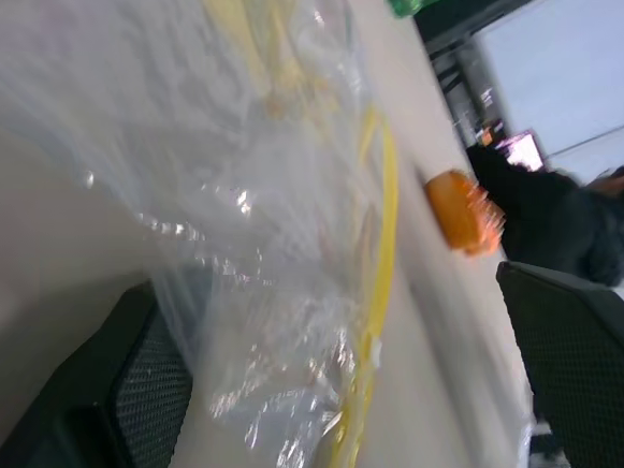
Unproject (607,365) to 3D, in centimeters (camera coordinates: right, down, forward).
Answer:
(4.4, 2.0, 6.2)

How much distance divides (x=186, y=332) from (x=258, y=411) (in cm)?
2.5

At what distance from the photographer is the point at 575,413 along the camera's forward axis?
7.0 centimetres

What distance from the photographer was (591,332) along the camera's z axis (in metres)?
0.07

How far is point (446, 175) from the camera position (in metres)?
0.34

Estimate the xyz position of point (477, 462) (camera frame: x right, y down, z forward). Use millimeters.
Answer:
(82, 114, 207)

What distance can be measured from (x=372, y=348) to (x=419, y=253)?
12.3 centimetres

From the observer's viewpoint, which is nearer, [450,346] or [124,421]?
[124,421]

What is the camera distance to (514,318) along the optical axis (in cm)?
9.2

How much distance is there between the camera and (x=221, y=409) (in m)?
0.08

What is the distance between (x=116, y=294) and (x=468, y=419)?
20.8cm

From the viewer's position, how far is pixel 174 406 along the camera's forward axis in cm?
7.4

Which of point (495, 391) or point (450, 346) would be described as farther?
point (495, 391)

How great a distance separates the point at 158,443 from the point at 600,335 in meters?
0.07

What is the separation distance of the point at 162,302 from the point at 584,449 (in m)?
0.08

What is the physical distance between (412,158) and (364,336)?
22.2 cm

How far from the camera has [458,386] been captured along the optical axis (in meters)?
0.23

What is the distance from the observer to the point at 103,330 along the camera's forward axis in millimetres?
68

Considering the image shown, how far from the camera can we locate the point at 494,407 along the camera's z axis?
0.27 metres

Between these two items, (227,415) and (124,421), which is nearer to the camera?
(124,421)

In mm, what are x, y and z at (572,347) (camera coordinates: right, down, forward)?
(44, 19, 70)

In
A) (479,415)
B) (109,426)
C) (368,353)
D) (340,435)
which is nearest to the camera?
(109,426)

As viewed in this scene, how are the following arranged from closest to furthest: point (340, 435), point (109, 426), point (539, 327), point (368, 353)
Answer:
point (109, 426) < point (539, 327) < point (340, 435) < point (368, 353)
